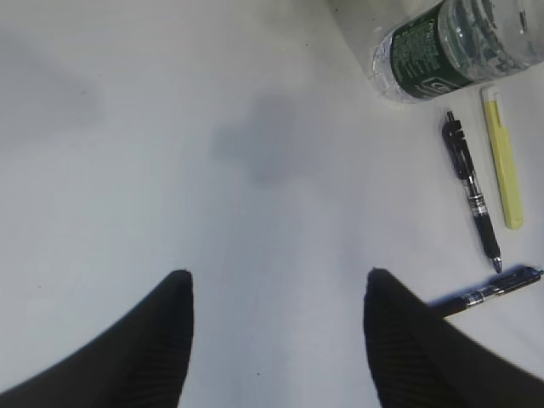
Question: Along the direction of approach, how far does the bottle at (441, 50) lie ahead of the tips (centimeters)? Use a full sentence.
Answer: The approach-axis offset between the TCP and the bottle at (441, 50) is 16.8 cm.

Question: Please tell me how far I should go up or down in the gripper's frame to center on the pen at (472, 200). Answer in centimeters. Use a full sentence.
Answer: The gripper's vertical error to the pen at (472, 200), expressed in its own frame, is 6.3 cm down.

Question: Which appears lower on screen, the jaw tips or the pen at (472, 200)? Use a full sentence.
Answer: The jaw tips are lower in the photo.

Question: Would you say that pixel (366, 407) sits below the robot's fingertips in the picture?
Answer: Yes.

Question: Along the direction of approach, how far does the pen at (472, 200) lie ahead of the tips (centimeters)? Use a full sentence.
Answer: The approach-axis offset between the TCP and the pen at (472, 200) is 22.9 cm.

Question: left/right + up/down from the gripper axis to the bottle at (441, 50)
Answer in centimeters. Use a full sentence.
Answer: The alignment correction needed for the bottle at (441, 50) in the gripper frame is 9.9 cm to the right and 6.0 cm up.

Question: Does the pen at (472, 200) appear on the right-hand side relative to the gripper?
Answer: Yes.

